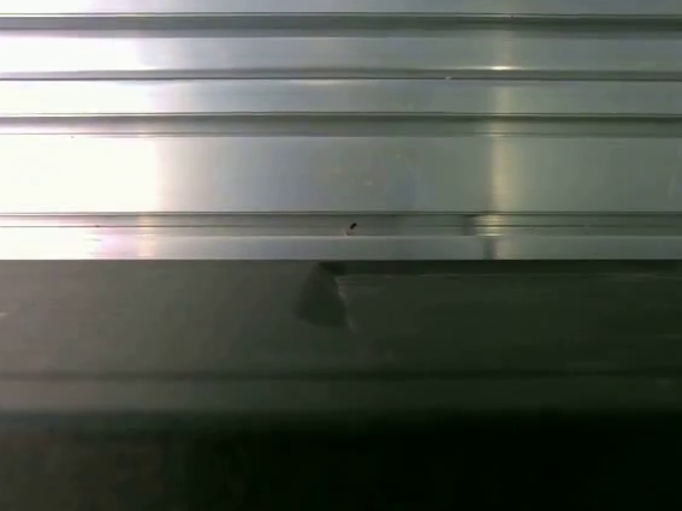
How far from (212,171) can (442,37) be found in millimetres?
110

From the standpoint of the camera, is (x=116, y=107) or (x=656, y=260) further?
(x=656, y=260)

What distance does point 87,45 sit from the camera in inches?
7.25

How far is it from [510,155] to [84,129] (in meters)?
0.183

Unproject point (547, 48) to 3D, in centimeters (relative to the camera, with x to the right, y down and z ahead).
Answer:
(8.4, -8.4, 19.3)

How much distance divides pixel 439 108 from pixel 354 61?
4.1cm

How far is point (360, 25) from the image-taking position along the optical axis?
187 millimetres

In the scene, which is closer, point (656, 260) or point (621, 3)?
point (621, 3)

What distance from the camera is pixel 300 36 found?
7.32 inches

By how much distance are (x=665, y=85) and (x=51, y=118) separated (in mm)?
257

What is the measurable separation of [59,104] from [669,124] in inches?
10.13

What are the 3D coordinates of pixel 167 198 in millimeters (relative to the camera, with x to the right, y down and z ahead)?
(-76, -25, 206)

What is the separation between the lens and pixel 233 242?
0.209m

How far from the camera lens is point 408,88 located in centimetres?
19.6

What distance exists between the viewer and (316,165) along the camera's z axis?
0.206m

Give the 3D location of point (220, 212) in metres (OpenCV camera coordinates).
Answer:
(-0.053, -0.019, 0.208)

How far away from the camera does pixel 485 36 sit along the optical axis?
191 millimetres

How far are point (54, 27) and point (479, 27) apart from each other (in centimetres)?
16.8

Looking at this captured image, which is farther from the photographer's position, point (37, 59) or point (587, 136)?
point (587, 136)

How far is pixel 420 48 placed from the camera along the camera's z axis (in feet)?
0.626

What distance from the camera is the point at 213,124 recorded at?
0.198 metres
